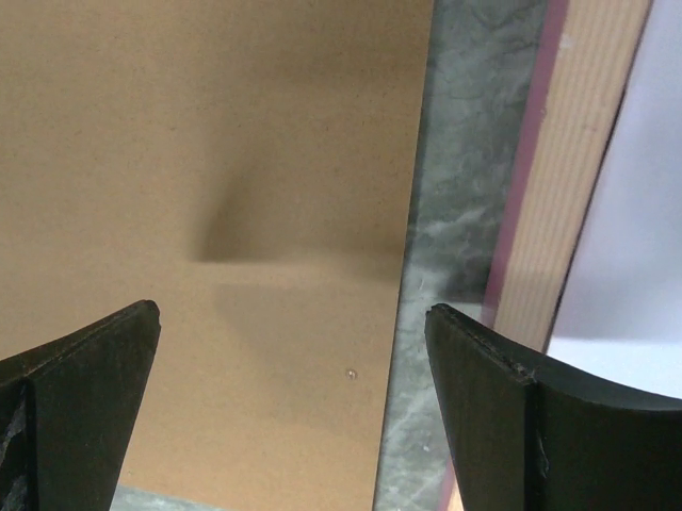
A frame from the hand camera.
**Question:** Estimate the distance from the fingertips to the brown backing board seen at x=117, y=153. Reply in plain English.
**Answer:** Distance from the fingertips to the brown backing board seen at x=117, y=153: 79 millimeters.

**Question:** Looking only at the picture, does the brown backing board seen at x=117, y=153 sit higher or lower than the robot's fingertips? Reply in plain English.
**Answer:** In the picture, the brown backing board seen at x=117, y=153 appears higher than the robot's fingertips.

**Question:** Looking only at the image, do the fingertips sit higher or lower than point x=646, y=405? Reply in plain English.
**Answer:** The fingertips are higher in the image.

